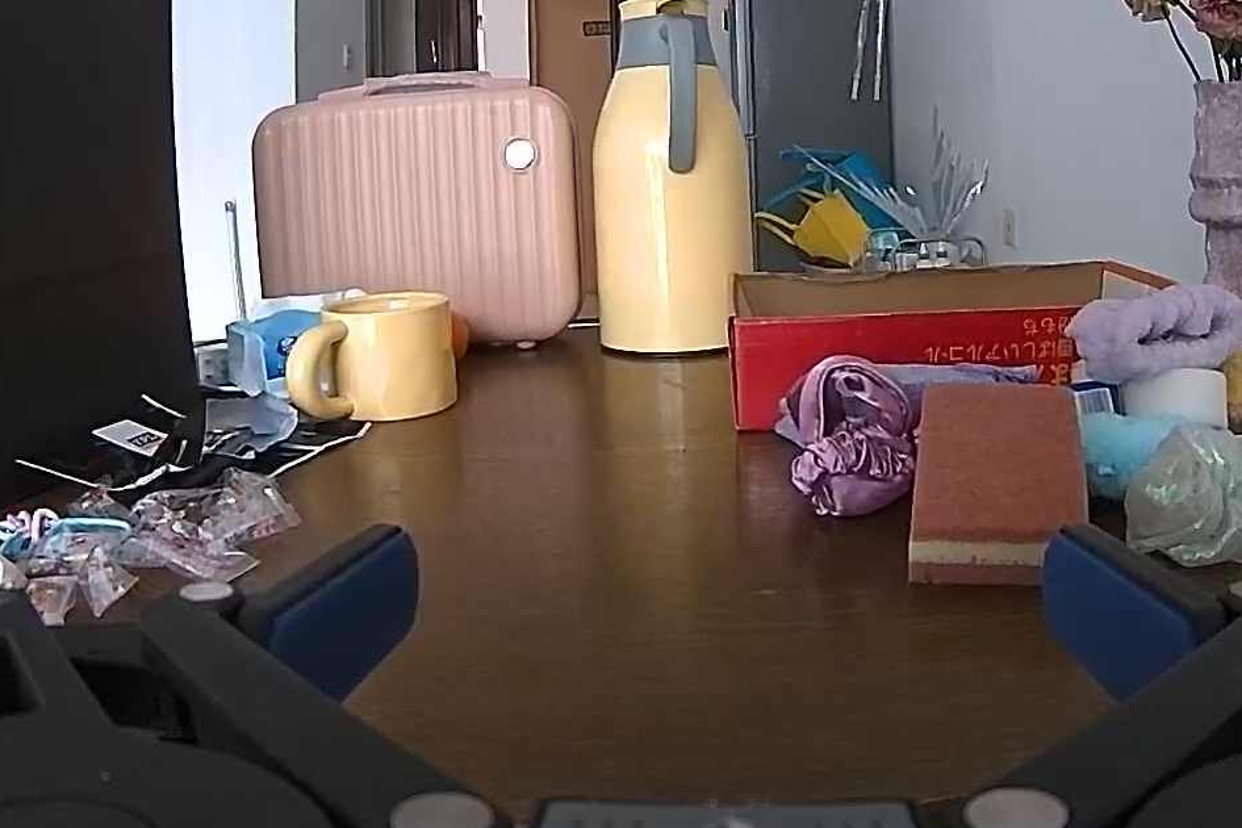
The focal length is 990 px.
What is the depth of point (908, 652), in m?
0.32
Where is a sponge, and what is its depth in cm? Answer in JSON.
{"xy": [992, 480], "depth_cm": 37.7}
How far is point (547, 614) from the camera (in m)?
0.36
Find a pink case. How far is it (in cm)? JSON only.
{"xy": [419, 199], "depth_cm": 83.2}
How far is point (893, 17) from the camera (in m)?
3.32
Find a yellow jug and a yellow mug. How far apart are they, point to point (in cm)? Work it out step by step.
Yellow jug: at (672, 188), depth ≈ 81.0 cm
Yellow mug: at (380, 356), depth ≈ 63.0 cm
Gap across the image ≈ 22.6 cm
Depth gap = 81.0 − 63.0 = 18.0 cm
Straight-line distance = √(gap across the image² + depth gap²) = √(22.6² + 18.0²) = 28.9 cm
